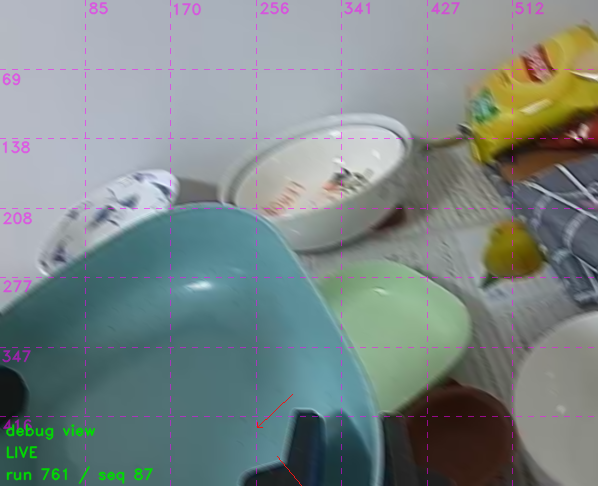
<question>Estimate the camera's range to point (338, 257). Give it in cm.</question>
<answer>47.3 cm.</answer>
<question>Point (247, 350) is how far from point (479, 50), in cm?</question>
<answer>51.7 cm.</answer>
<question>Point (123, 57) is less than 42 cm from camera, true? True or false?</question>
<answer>False.</answer>
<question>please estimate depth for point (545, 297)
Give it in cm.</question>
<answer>35.8 cm.</answer>
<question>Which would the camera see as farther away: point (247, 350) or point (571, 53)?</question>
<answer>Point (571, 53).</answer>
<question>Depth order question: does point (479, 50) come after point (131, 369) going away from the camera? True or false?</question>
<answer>True.</answer>
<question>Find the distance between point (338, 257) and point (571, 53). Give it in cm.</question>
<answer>30.7 cm.</answer>
